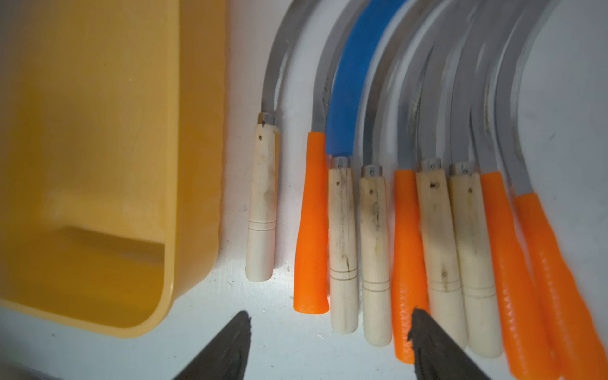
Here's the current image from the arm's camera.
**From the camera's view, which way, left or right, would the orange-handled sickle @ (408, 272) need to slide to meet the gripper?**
left

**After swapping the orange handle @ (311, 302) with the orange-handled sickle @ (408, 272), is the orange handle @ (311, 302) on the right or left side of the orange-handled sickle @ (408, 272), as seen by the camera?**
right

